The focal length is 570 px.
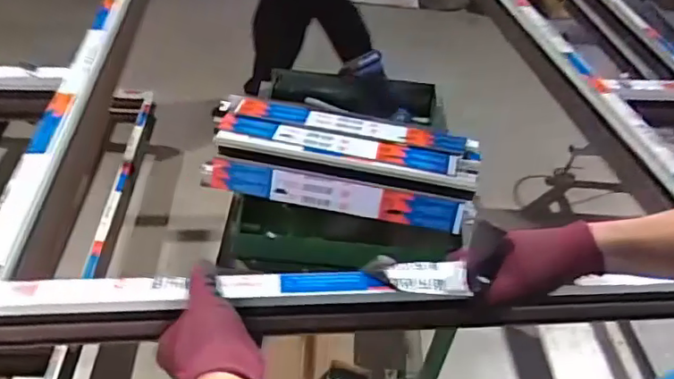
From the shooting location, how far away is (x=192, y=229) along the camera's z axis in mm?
2101

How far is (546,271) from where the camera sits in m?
0.583

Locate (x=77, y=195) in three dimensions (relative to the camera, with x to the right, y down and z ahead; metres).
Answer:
(-1.056, 0.024, 2.340)

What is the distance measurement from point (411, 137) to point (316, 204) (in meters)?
0.277

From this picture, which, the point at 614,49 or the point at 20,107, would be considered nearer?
the point at 20,107

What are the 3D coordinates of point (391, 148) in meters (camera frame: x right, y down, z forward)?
(0.117, -0.088, 1.245)

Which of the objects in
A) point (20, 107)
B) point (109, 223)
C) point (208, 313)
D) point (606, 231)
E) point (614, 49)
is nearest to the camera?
point (208, 313)

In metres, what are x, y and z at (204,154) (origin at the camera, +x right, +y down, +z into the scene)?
(-0.578, -0.154, 2.503)

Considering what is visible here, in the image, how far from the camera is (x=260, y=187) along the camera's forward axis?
1186 millimetres

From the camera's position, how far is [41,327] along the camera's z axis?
564 mm

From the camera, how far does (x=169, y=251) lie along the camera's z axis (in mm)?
2092

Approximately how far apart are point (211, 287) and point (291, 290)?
0.083 metres

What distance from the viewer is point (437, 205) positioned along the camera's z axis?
1139 millimetres

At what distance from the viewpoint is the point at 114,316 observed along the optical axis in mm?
569

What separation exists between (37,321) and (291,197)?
65.7 centimetres

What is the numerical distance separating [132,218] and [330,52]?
123.7 centimetres

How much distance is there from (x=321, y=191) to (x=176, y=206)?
4.109 ft

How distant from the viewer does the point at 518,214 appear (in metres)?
2.428

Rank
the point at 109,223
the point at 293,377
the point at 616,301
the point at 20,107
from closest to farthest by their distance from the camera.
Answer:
the point at 616,301, the point at 20,107, the point at 293,377, the point at 109,223

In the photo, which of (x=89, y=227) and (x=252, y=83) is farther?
(x=252, y=83)

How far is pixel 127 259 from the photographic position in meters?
2.062

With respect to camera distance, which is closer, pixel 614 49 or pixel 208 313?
pixel 208 313

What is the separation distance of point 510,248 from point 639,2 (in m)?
2.254
